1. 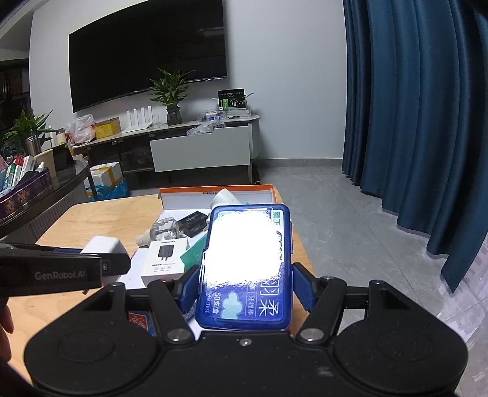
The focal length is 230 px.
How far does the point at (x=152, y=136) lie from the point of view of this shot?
1.370 m from the camera.

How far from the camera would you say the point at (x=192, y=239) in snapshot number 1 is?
The camera is 0.373 m from the point at (x=192, y=239) in snapshot number 1.

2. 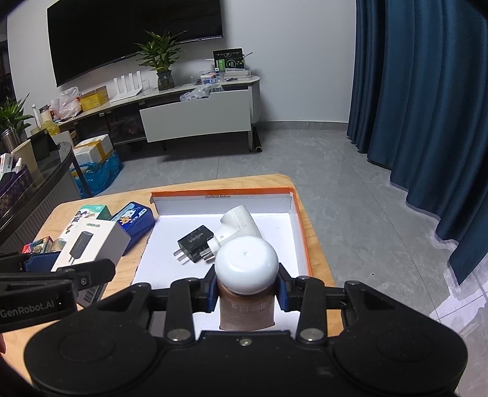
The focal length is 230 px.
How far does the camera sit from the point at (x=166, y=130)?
1.181 m or so.

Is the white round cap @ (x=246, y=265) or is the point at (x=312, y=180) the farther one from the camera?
The point at (x=312, y=180).

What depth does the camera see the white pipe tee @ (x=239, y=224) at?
Maybe 0.284 m.

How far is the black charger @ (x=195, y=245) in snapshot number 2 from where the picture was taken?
0.305 m or so.

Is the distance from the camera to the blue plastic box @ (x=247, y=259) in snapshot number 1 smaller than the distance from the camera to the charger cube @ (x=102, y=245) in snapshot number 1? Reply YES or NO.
YES.

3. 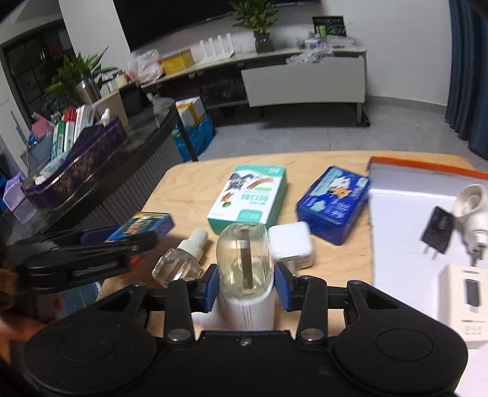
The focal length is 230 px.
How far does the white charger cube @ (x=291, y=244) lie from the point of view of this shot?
Close to 0.210 m.

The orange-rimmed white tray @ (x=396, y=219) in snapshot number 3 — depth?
About 0.228 m.

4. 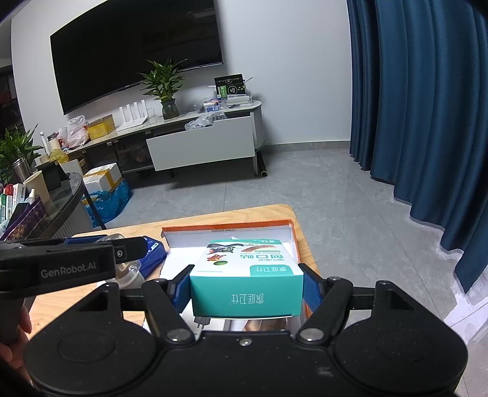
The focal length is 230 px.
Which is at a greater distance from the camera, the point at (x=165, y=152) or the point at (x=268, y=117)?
Farther: the point at (x=268, y=117)

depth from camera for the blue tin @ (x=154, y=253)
Roughly 0.378 m from the viewpoint.

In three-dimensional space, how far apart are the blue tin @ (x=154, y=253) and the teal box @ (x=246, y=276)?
It comes to 0.307 m.

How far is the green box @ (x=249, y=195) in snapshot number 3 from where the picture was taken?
0.266 m from the camera.

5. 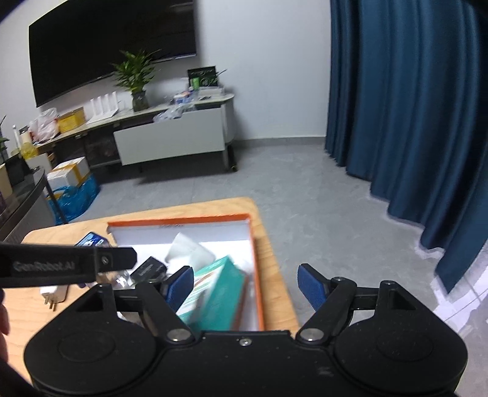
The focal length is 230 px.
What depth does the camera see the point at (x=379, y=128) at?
Its depth is about 1.054 m.

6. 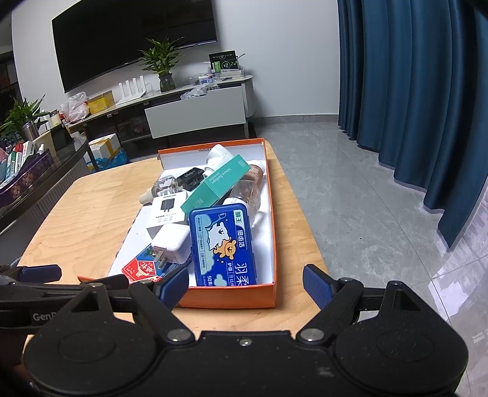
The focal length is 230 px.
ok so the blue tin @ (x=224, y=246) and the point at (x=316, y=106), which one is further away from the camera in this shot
The point at (x=316, y=106) is the more distant one.

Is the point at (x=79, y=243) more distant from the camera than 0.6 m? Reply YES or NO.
NO.

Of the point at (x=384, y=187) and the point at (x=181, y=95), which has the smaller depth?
The point at (x=384, y=187) is nearer the lens.

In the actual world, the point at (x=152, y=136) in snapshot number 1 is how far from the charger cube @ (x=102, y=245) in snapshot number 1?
My estimate is 1.407 m.

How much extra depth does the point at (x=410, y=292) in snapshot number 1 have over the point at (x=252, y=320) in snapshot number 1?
About 0.545 m further away.

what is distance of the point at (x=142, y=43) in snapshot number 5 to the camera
Its depth is about 1.072 m.

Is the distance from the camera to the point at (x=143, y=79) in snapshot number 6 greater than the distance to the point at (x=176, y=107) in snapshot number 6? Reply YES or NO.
YES.

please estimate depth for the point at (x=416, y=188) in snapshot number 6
It's about 0.964 m away.

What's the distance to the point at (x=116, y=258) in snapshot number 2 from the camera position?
About 0.170 m from the camera.

